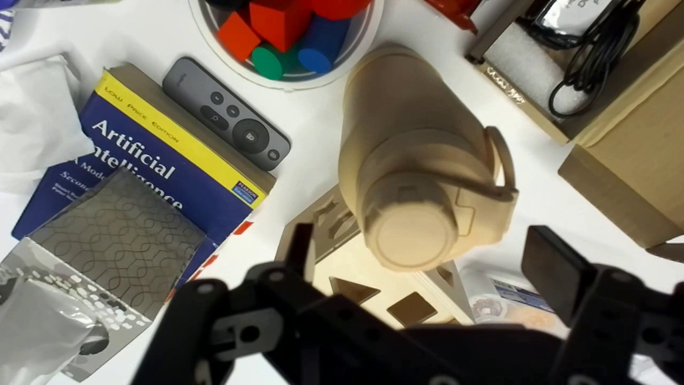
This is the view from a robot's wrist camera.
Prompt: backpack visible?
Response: no

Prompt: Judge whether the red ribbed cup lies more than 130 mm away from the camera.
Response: I don't see a red ribbed cup.

Prompt: Point to the cap.
Response: [411, 232]

